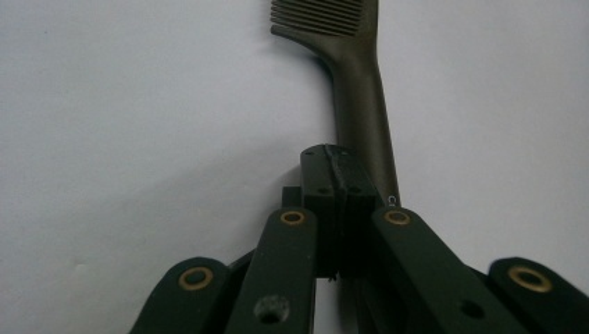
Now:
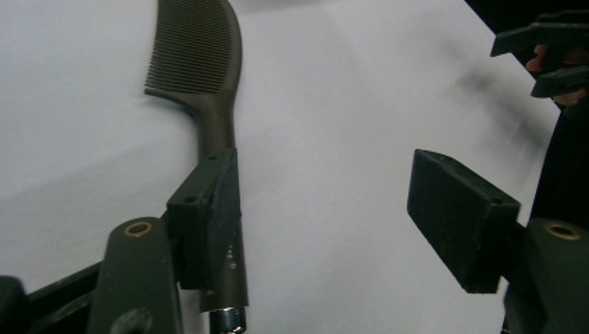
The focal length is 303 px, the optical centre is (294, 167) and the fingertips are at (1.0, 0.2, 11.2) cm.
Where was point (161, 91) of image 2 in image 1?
[290, 29]
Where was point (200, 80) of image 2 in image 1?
[333, 15]
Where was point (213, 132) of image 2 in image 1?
[359, 94]
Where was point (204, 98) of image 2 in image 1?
[341, 42]
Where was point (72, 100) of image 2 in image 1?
[186, 44]
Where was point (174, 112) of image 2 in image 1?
[305, 61]
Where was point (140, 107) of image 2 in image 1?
[265, 54]
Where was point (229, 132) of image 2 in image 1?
[375, 93]
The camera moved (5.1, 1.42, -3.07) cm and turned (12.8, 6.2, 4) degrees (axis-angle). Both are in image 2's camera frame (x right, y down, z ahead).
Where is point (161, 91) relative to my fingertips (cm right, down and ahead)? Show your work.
Match in image 1: (290, 29)
Lens distortion: small
Without the rotation = (290, 29) rotated by (-12.8, -6.2, -4) degrees = (252, 105)
Disparity in x = 252 - 161 = 91 px
Pixels from centre = 252 - 294 = -42 px
Depth = (focal length × move right - pixels from centre × move ahead) / disparity = (303 × 5.1 - (-42) × (-3.07)) / 91 = (1545.3 - 128.94) / 91 = 1416.36 / 91 = 15.6 cm
Right of the camera = (x - centre x) × depth / focal length = (161 - 294) × 15.6 / 303 = -6.8 cm
Down from the camera = (y - centre y) × depth / focal length = (91 - 167) × 15.6 / 303 = -3.9 cm
Offset = (right, down, depth) - fingertips = (-6.8, -3.9, 15.6) - (1.0, 0.2, 11.2) = (-7.8, -4.1, 4.4) cm
Is that point where the fingertips would close? no
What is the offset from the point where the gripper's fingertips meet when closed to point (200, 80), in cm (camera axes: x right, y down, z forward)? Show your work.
Match in image 1: (333, 15)
Lens distortion: small
Without the rotation = (333, 15) rotated by (-12.8, -6.2, -4) degrees = (291, 92)
Disparity in x = 291 - 200 = 91 px
Pixels from centre = 291 - 294 = -3 px
Depth = (focal length × move right - pixels from centre × move ahead) / disparity = (303 × 5.1 - (-3) × (-3.07)) / 91 = (1545.3 - 9.21) / 91 = 1536.09 / 91 = 16.9 cm
Right of the camera = (x - centre x) × depth / focal length = (200 - 294) × 16.9 / 303 = -5.2 cm
Down from the camera = (y - centre y) × depth / focal length = (80 - 167) × 16.9 / 303 = -4.9 cm
Offset = (right, down, depth) - fingertips = (-5.2, -4.9, 16.9) - (1.0, 0.2, 11.2) = (-6.2, -5.1, 5.7) cm
Is that point where the fingertips would close? no
